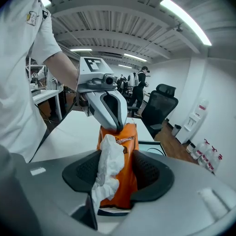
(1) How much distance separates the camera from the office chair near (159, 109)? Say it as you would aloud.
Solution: Eighty-six centimetres
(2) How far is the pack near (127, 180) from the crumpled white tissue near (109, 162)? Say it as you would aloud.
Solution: Five centimetres
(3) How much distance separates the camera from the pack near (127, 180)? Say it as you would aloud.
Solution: Nine centimetres
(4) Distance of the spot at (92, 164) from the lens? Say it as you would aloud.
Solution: Seven centimetres
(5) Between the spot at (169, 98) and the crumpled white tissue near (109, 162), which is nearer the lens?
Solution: The crumpled white tissue near (109, 162)
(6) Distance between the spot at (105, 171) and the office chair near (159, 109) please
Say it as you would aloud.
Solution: One hundred centimetres
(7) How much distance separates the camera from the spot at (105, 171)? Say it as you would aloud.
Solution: Eight centimetres
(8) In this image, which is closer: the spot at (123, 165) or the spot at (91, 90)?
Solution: The spot at (123, 165)
